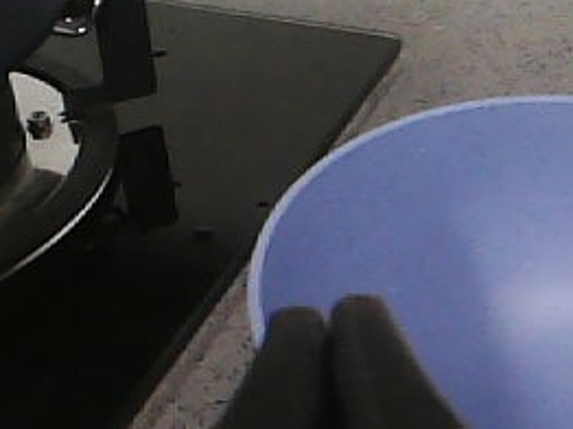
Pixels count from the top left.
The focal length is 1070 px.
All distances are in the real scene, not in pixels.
Query: Could you work out the distance between the spot at <151, 283> and the spot at <379, 329>?
Result: I get 254 millimeters.
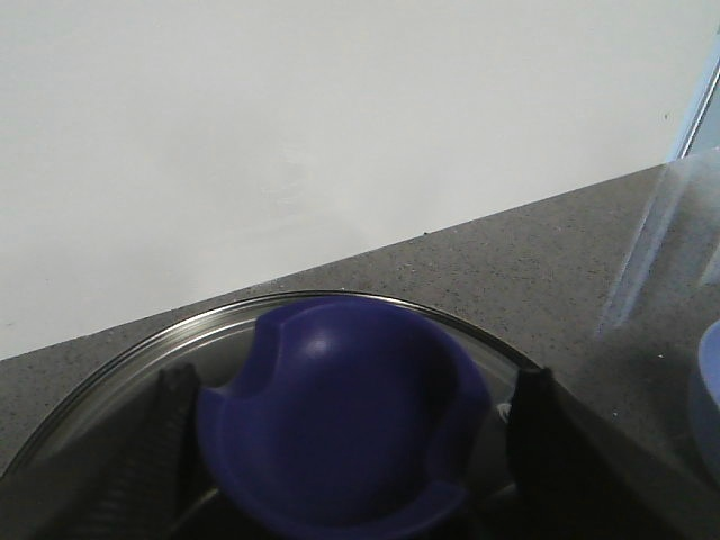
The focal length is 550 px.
Query: Could you work out the distance between the spot at <21, 416> and the spot at <235, 56>?
Result: I get 247 millimeters.
